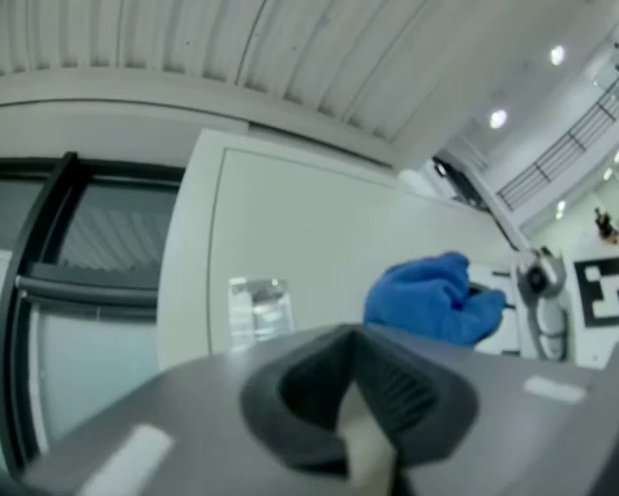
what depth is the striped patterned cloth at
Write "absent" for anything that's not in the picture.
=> absent
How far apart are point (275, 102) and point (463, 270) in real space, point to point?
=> approx 1288 millimeters
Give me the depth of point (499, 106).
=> That's 2815 millimeters.
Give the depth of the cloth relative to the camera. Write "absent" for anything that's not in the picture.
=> It's about 90 millimeters away.
